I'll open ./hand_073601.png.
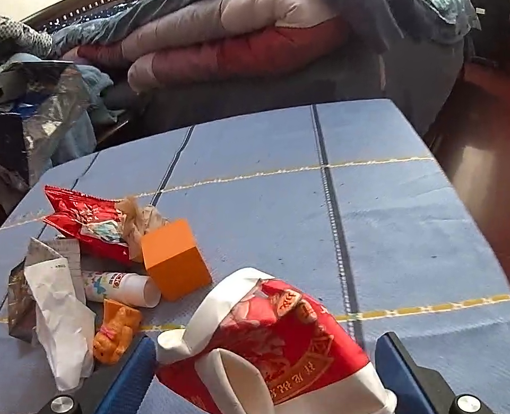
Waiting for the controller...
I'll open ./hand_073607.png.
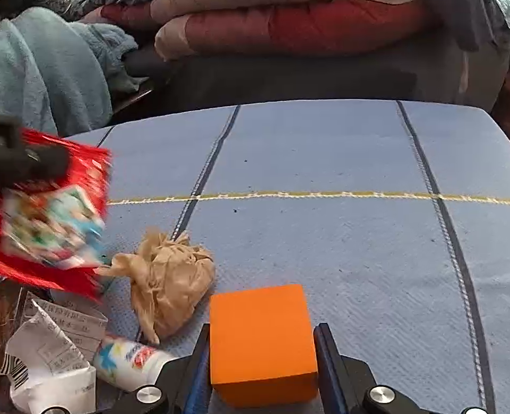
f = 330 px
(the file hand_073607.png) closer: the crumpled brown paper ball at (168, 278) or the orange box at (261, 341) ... The orange box
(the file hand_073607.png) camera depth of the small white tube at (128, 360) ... 0.117 m
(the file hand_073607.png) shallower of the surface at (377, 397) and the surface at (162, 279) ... The surface at (377, 397)
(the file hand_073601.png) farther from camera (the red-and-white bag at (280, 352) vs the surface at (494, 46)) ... The surface at (494, 46)
